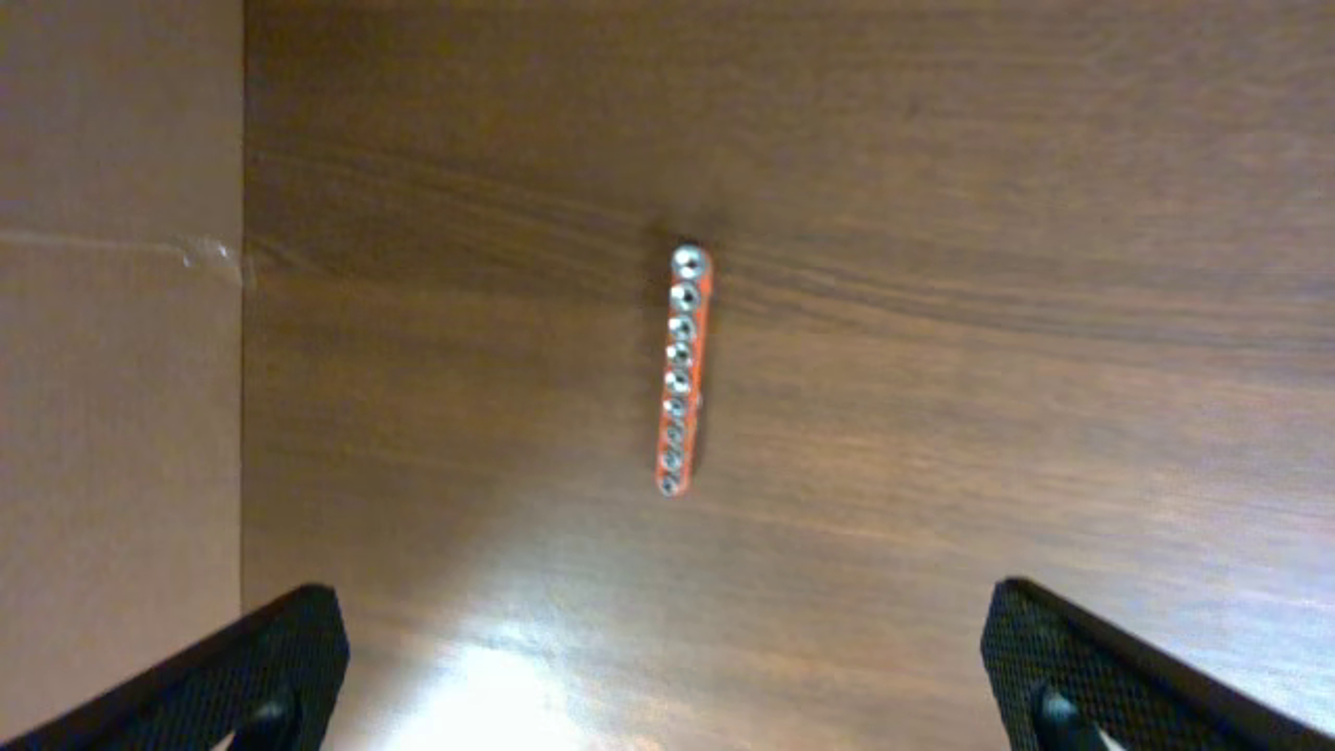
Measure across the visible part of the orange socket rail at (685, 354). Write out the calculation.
Actual size ≈ 12.3 cm
Edge pixels: (674, 496), (694, 244)
Apparent size = sqrt((694 - 674)^2 + (496 - 244)^2) = 253 px
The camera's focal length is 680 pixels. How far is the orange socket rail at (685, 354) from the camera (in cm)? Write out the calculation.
Distance from the camera = focal length * actual size / apparent size = 680 * 12.3 / 253 = 33.1 cm
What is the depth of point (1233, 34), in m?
0.281
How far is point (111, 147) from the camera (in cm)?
31.9
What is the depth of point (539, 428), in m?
0.365
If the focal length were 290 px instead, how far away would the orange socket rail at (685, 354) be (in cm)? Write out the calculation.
Distance from the camera = focal length * actual size / apparent size = 290 * 12.3 / 253 = 14.1 cm
